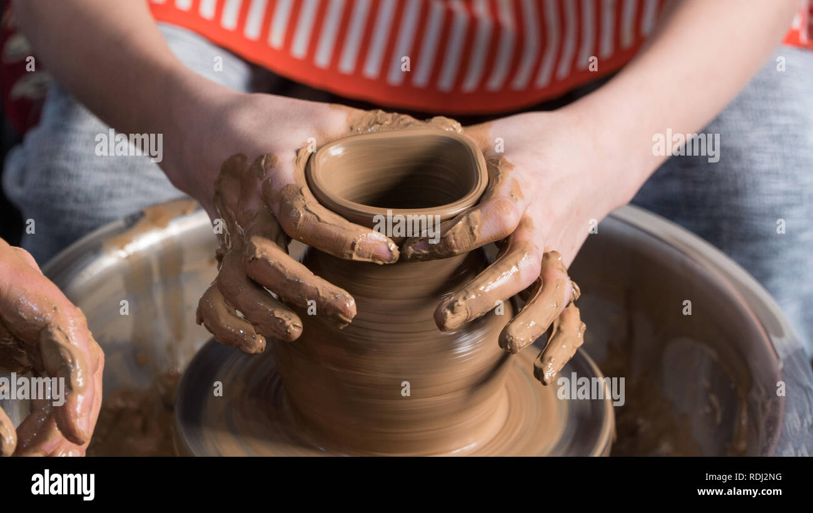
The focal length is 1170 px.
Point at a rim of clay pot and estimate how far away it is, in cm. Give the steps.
Location: (370, 212)
Edges: (308, 179), (487, 173)
Size in pixels = sqrt((487 - 308)^2 + (179 - 173)^2) = 179 px
True size ≈ 8.5 cm
Depth = focal length * true size / size in pixels = 1170 * 8.5 / 179 = 55.6 cm
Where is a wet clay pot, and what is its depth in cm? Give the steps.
Location: (398, 307)
Edges: (396, 453), (398, 132)
Size in pixels = sqrt((398 - 396)^2 + (453 - 132)^2) = 321 px
True size ≈ 16.0 cm
Depth = focal length * true size / size in pixels = 1170 * 16.0 / 321 = 58.3 cm
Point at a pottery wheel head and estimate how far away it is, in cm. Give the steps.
Location: (283, 432)
Edges: (176, 406), (611, 418)
Size in pixels = sqrt((611 - 176)^2 + (418 - 406)^2) = 435 px
True size ≈ 23.7 cm
Depth = focal length * true size / size in pixels = 1170 * 23.7 / 435 = 63.7 cm
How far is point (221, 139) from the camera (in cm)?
60.6
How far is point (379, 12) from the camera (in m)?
0.80
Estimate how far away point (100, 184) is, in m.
0.80
